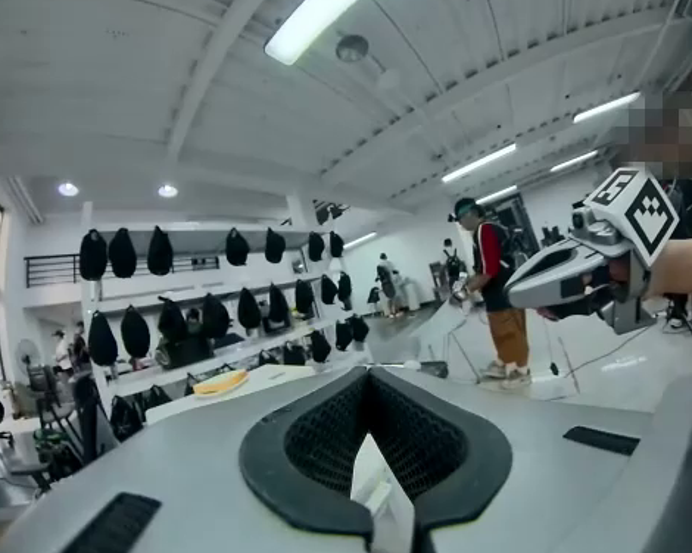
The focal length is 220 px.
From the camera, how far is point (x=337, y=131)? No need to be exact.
around 217cm
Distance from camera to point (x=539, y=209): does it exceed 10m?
no
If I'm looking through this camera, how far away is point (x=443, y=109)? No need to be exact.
around 179cm
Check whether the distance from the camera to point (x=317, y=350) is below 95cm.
no
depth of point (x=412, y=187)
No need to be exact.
around 408cm
